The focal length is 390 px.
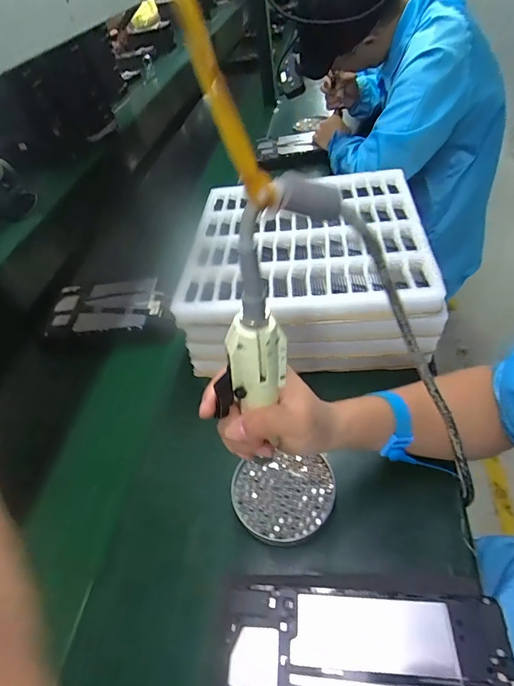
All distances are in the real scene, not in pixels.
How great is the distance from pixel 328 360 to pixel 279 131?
42.64 inches

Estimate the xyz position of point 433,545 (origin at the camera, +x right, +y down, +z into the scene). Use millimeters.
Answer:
(175, 200, 388)

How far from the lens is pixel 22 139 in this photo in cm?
116.0

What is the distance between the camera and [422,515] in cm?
40.9

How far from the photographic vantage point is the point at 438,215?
3.325 ft

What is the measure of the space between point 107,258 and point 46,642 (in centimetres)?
144.8

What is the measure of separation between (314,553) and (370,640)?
0.085 m

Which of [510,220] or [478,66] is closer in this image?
[478,66]

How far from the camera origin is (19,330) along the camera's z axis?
1.215 metres

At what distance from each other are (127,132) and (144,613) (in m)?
1.447

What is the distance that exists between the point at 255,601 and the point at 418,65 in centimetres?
91.2

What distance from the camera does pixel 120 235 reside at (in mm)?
1453

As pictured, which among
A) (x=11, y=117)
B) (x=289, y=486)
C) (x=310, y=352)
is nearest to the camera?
(x=289, y=486)

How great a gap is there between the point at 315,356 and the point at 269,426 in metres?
0.245

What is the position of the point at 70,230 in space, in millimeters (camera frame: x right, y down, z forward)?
(-621, -373, 1307)

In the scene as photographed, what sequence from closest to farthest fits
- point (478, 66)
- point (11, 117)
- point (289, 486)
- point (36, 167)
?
point (289, 486) < point (478, 66) < point (11, 117) < point (36, 167)

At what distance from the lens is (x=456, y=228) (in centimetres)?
107.9

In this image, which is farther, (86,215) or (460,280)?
(86,215)

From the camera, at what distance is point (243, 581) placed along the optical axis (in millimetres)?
388

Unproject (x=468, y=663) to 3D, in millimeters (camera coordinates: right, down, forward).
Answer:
(171, 259, 318)

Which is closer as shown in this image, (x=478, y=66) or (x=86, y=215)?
(x=478, y=66)

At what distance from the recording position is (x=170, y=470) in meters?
0.499

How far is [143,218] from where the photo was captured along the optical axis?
59.65 inches
